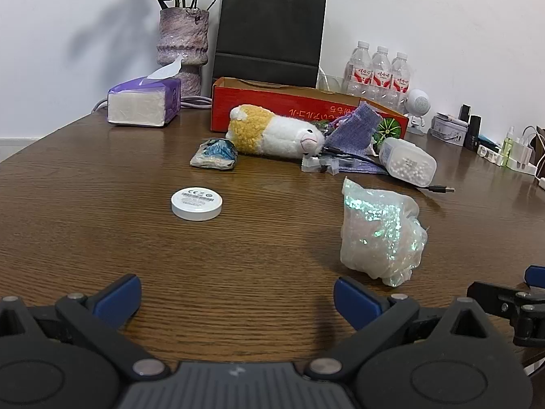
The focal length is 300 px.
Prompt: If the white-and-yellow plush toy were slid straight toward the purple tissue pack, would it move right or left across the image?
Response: left

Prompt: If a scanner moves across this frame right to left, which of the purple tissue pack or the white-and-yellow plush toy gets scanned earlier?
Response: the white-and-yellow plush toy

